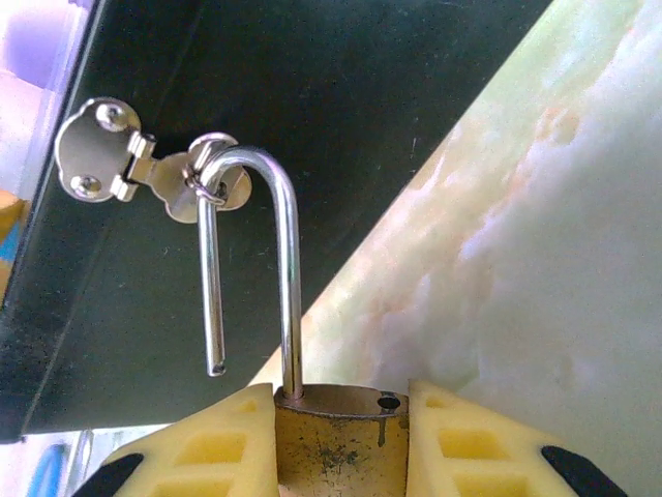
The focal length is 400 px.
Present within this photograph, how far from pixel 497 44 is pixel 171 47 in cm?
7.7

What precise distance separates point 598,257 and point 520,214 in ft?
0.062

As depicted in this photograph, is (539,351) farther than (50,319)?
No

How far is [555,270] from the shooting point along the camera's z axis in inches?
3.31

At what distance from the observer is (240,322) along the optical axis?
0.138m

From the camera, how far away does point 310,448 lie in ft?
0.262

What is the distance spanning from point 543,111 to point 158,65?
8.5 cm

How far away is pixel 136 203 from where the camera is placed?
0.319ft

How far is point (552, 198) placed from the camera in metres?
0.088

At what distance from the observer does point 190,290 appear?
124mm

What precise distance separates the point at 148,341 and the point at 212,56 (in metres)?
0.093

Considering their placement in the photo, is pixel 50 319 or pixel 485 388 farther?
pixel 50 319

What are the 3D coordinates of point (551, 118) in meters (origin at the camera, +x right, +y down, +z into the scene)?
(0.050, -0.030, 0.091)

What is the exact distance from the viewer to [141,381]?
14.6 centimetres

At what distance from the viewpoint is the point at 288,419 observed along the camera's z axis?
3.14 inches

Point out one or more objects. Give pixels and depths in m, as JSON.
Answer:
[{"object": "small silver clasp", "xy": [134, 171], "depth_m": 0.087}]

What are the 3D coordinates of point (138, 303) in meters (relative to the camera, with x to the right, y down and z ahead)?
(-0.059, 0.016, 0.120)
